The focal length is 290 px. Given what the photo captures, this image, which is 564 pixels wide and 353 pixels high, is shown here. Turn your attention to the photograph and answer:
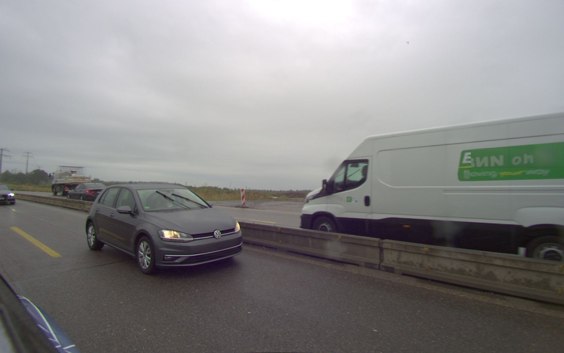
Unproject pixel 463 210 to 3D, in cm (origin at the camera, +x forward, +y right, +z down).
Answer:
(521, 330, 60)

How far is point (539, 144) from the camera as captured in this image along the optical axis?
4603mm

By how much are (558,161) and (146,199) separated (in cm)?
798

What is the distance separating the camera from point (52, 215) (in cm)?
1404

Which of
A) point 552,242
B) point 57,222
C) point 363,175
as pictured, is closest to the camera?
point 552,242

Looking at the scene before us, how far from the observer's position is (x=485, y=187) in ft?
16.5

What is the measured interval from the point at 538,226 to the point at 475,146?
5.01 ft

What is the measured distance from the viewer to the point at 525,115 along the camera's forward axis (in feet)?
15.5

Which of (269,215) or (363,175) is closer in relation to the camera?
(363,175)

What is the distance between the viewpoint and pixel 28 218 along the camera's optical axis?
12801 mm

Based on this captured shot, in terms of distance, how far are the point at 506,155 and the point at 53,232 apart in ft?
38.7

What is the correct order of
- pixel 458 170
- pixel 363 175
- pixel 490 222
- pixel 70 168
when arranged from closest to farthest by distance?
pixel 490 222 → pixel 458 170 → pixel 363 175 → pixel 70 168

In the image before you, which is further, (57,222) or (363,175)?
(57,222)

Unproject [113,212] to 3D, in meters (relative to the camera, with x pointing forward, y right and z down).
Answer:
(5.73, -3.21, 0.71)

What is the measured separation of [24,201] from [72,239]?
2343cm

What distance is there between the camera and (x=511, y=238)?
186 inches

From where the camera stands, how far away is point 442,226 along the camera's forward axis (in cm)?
541

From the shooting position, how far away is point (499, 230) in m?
4.86

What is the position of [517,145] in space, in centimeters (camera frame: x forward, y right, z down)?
(481, 393, -48)

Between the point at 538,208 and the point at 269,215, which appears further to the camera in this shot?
the point at 269,215

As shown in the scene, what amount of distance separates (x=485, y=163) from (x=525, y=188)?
0.67 metres

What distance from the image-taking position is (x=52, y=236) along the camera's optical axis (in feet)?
27.1

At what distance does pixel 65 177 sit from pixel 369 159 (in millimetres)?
38570
